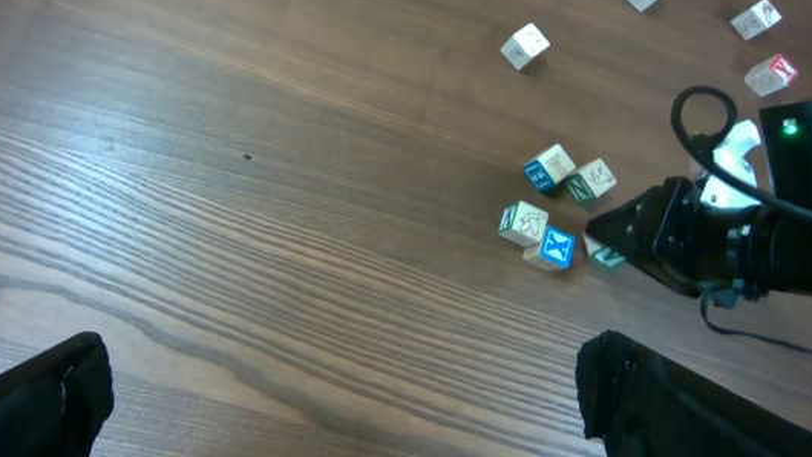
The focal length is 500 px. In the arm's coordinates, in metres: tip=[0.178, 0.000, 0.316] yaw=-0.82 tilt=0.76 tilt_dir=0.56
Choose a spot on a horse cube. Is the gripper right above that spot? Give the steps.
Horse cube: pixel (552, 166)
Going straight down, the gripper lands at: (280, 336)
Offset right in the image ~ 0.243 m
Offset up in the image ~ 0.152 m
Image right, in the arm's axes = (cos(yaw), sin(yaw)) = (cos(-0.82), sin(-0.82)) = (0.682, -0.731)
Image up, in the arm's axes = (-sin(yaw), cos(yaw)) = (0.731, 0.682)
Move = offset right * image right + offset up * image up = 0.243 * (0.682, -0.731) + 0.152 * (0.731, 0.682) = (0.277, -0.074) m
Goal = tip + move = (0.178, 0.000) + (0.277, -0.074) = (0.455, -0.074) m
Distance to move = sqrt(0.277**2 + (-0.074)**2) = 0.287 m
Lined up (within 0.02 m)? 0.287 >= 0.02, so no
